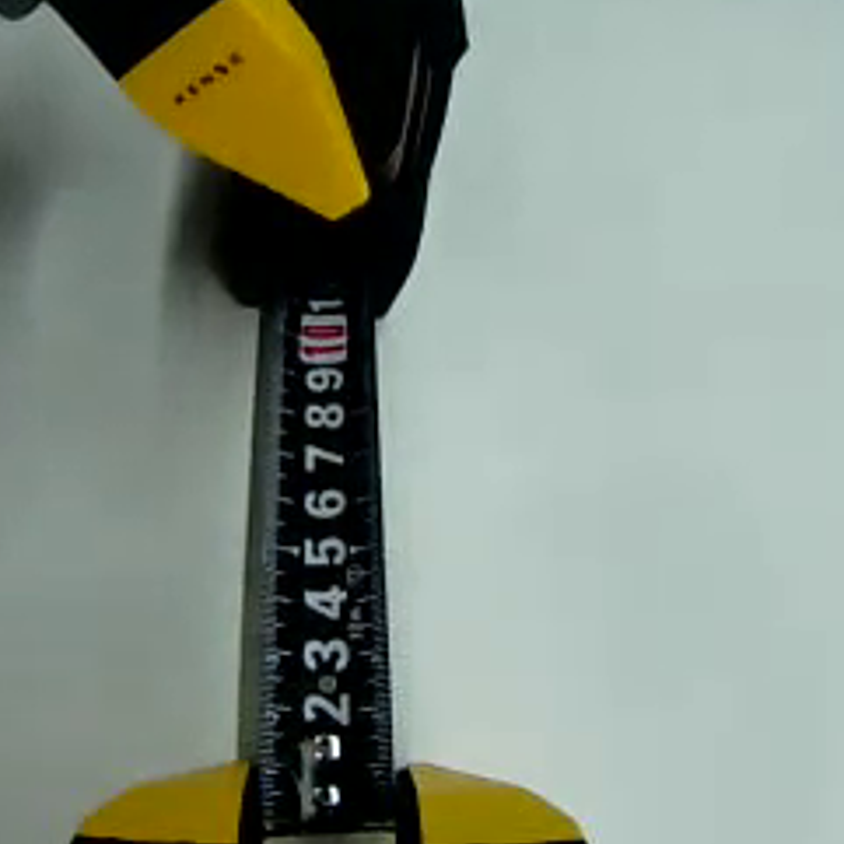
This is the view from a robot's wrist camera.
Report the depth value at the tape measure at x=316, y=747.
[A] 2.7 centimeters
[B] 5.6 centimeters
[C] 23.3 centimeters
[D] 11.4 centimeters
D

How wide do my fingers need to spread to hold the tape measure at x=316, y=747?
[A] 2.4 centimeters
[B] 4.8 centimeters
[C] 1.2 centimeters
A

